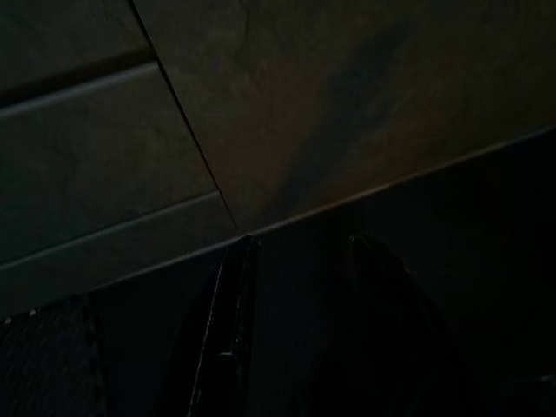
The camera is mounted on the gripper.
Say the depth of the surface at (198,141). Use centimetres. It's roughly 40.5 centimetres from the lens.
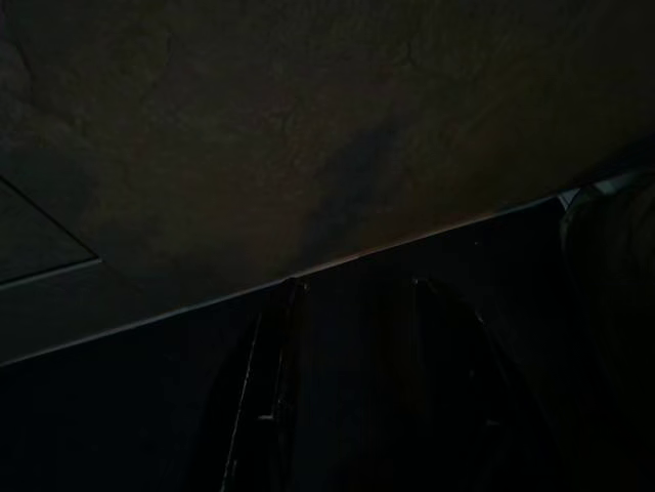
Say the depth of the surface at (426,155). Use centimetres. It's roughly 52.8 centimetres from the lens.
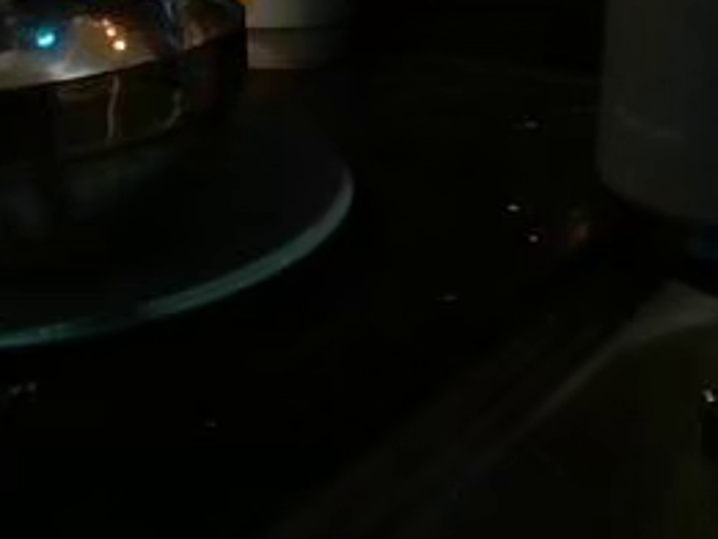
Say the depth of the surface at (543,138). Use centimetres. It's roughly 48.7 centimetres from the lens.
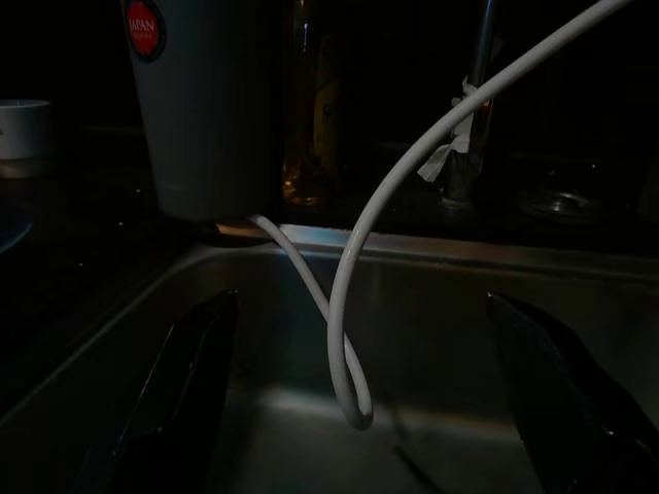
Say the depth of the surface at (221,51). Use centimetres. It's roughly 33.0 centimetres from the lens.
